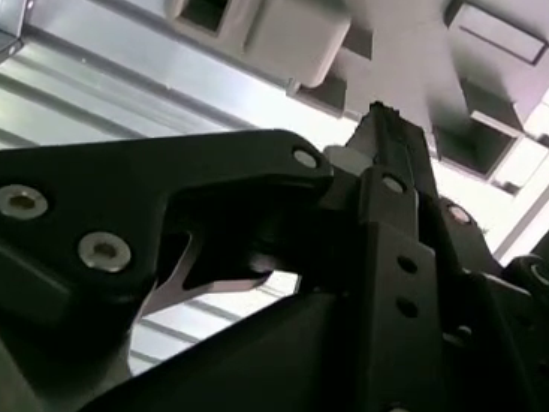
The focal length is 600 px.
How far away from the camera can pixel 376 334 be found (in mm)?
78

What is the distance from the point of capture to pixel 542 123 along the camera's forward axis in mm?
345

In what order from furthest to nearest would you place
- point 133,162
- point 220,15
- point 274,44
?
point 220,15, point 274,44, point 133,162

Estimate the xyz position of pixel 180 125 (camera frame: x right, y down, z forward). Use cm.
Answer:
(-5.9, -5.2, 38.4)

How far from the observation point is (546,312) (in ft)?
0.357

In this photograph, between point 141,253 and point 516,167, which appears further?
point 516,167

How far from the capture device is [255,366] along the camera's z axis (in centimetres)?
7.5

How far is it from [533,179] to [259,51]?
0.246m

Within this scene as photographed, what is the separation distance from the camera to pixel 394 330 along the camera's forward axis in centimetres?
8.0

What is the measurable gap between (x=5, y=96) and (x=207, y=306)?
205 mm

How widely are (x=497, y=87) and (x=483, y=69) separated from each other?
0.015m

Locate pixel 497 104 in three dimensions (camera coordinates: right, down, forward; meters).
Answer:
(0.127, -0.058, 0.324)

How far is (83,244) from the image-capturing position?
0.080m

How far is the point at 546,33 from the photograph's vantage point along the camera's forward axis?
1.014 feet

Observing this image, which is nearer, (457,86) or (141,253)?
(141,253)

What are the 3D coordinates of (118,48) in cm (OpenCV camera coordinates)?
(-9.1, -9.3, 36.0)

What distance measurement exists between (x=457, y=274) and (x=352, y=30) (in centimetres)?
23.9

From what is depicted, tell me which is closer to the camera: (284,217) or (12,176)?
(12,176)

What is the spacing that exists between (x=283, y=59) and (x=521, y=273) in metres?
0.112

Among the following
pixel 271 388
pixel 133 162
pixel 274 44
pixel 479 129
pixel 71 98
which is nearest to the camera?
pixel 271 388

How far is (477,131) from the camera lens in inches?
13.59

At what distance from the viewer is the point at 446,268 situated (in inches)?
4.37

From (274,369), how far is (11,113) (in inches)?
14.57
